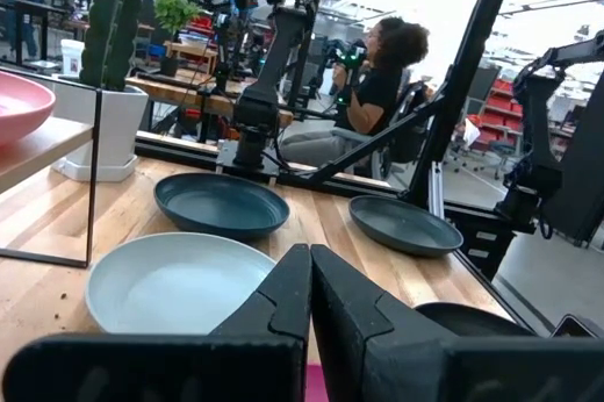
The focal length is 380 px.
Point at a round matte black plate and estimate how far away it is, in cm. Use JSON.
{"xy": [213, 203], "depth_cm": 60.8}
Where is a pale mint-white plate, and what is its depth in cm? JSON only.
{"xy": [174, 280], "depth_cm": 40.7}
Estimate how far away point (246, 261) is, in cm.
44.5
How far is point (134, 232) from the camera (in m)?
0.480
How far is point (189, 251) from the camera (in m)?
0.444
